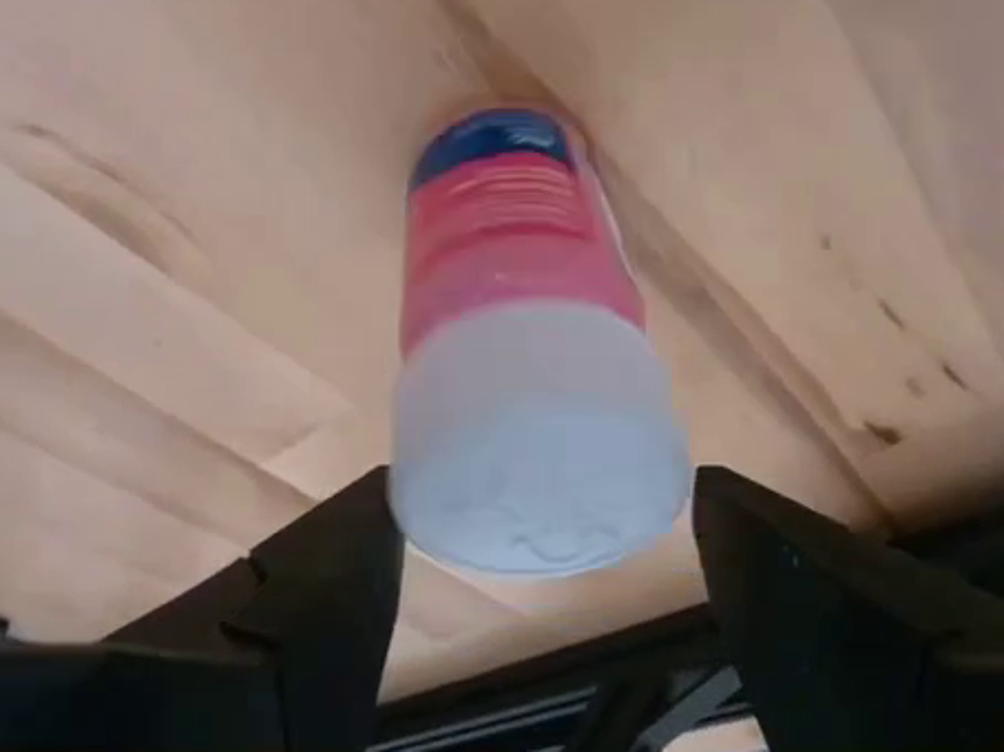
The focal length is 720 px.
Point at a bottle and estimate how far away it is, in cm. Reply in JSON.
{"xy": [542, 463], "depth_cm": 8.5}
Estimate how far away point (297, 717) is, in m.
0.06
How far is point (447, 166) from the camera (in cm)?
11.6
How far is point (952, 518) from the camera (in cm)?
21.1
